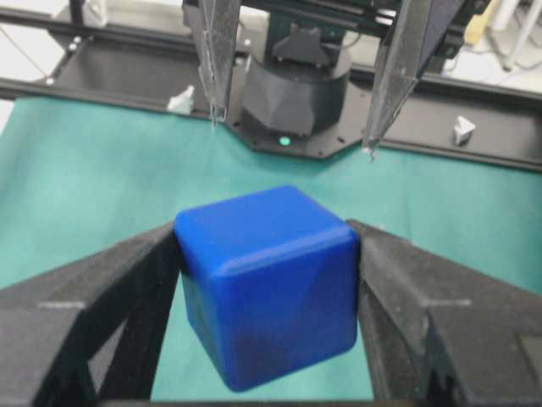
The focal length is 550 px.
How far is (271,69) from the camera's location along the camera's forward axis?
0.604 meters

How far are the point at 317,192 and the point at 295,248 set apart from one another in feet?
1.582

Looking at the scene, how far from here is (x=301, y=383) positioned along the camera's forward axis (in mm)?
465

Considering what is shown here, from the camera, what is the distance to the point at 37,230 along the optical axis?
52.4 centimetres

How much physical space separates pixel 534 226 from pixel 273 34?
363mm

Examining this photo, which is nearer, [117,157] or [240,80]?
[117,157]

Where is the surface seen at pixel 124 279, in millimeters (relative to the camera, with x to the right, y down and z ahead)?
(-28, 13, 107)

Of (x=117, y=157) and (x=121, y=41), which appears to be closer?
(x=117, y=157)

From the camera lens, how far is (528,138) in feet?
2.368

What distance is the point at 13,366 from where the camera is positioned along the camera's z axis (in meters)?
0.077

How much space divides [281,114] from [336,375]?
0.978 feet

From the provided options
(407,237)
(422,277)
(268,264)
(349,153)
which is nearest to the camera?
(422,277)

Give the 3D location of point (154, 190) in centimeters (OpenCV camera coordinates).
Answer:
(-11.9, -2.2, 58.3)

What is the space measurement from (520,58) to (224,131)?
138.6 centimetres

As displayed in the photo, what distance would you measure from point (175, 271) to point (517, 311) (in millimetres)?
89

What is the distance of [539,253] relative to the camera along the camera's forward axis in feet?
1.955

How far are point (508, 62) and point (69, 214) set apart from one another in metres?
1.531

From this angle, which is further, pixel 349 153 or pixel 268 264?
pixel 349 153

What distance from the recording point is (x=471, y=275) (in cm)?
10.3

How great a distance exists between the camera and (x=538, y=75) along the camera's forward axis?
1.655m

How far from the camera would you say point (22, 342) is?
0.079m

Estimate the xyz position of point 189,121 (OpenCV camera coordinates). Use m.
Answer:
(-0.093, -0.107, 0.658)

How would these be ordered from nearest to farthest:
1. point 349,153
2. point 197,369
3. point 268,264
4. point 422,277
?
point 422,277 → point 268,264 → point 197,369 → point 349,153
